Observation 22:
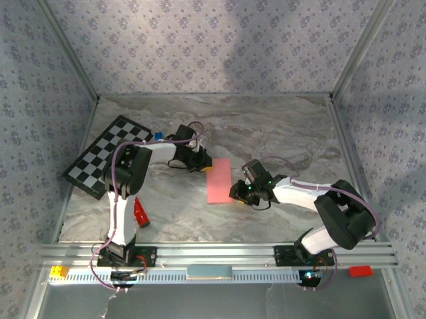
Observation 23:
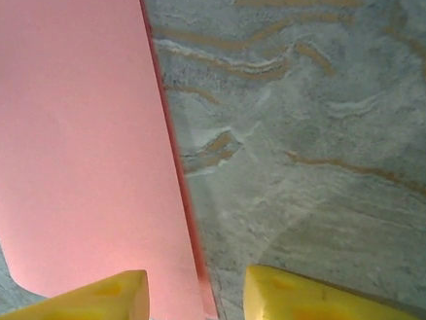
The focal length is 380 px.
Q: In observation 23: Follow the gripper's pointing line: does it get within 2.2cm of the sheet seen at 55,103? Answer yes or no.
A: No.
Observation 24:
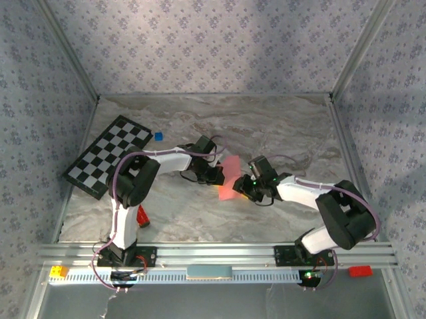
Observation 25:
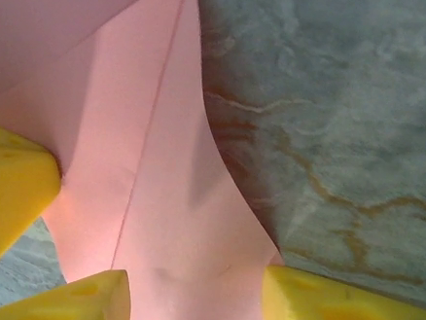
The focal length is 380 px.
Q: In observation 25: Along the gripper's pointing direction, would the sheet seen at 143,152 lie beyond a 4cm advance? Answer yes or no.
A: No.
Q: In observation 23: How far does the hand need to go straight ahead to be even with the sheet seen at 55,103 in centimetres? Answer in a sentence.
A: It's 3.9cm.
